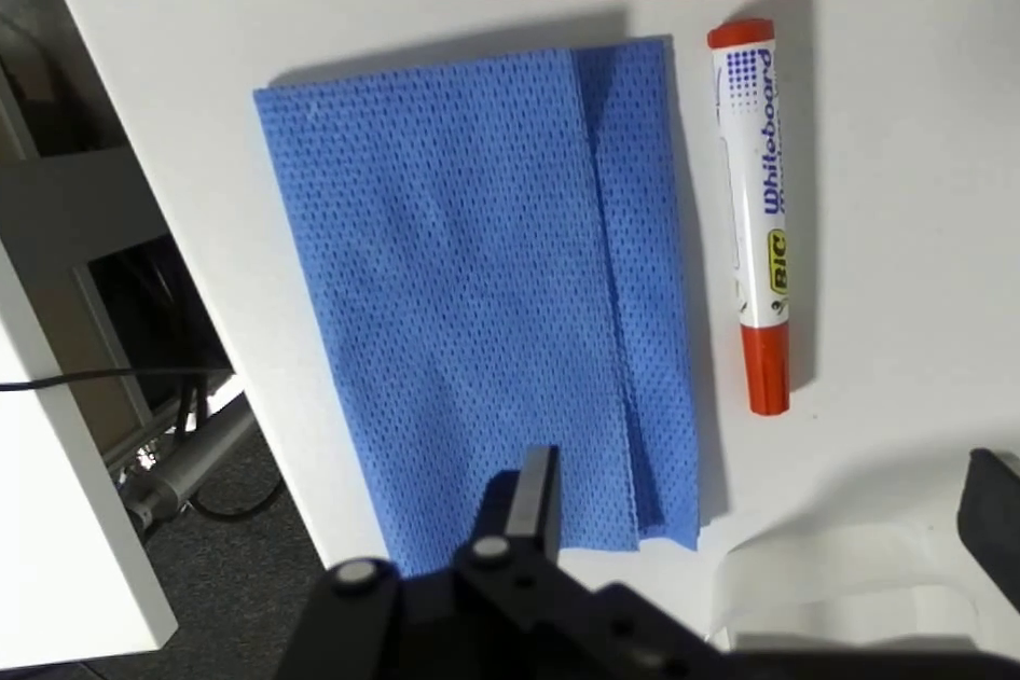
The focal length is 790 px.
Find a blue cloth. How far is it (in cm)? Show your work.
Location: (477, 180)
Opposite edges: (320, 328), (680, 292)
Apparent size = sqrt((680 - 320)^2 + (328 - 292)^2) = 362 px
Real size ≈ 13.1 cm
Distance = focal length * real size / apparent size = 790 * 13.1 / 362 = 28.6 cm
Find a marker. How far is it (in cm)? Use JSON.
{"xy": [740, 40], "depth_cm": 24.0}
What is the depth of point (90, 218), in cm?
61.3
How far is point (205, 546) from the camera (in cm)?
138.5
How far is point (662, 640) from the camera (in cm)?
9.2
